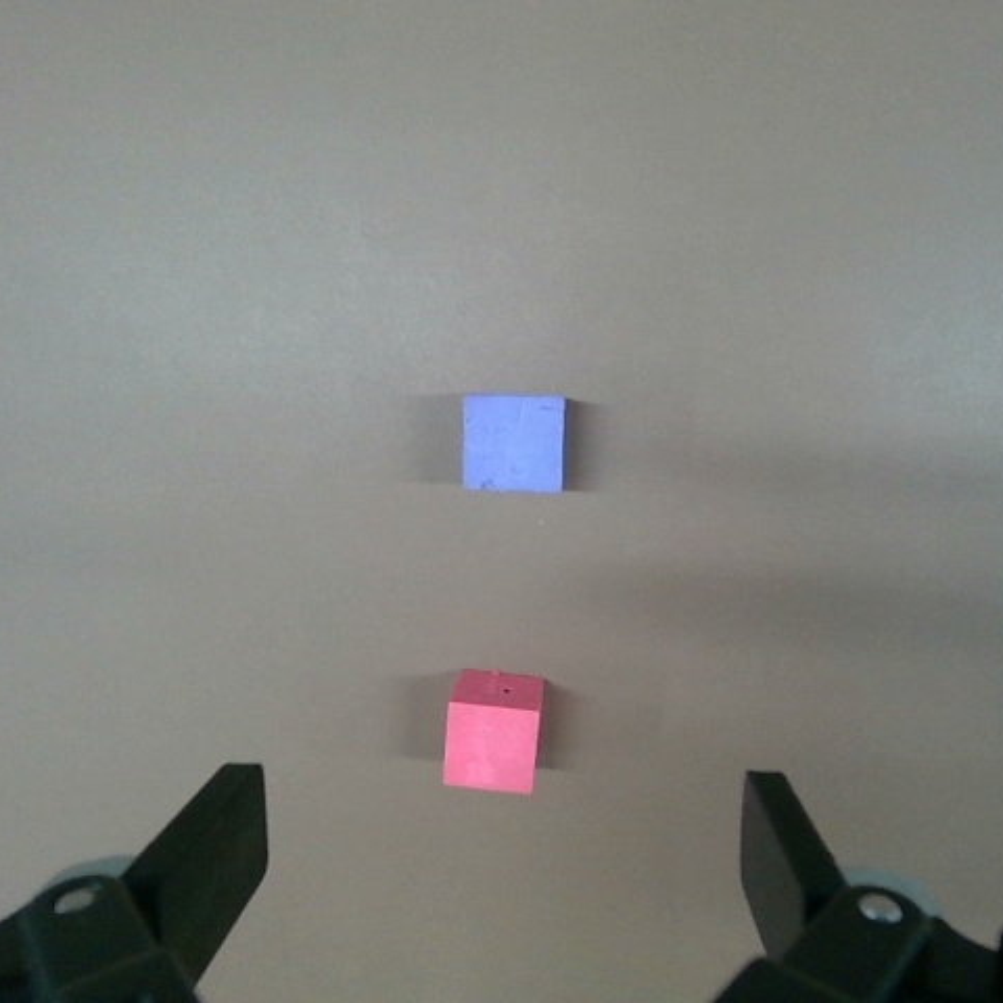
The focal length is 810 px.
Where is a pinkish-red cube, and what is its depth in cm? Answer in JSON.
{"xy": [496, 705], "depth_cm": 52.9}
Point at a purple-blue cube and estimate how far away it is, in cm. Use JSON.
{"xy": [515, 433], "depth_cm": 49.8}
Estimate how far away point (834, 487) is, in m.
0.558
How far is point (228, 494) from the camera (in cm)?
56.9
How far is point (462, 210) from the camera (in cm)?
53.4
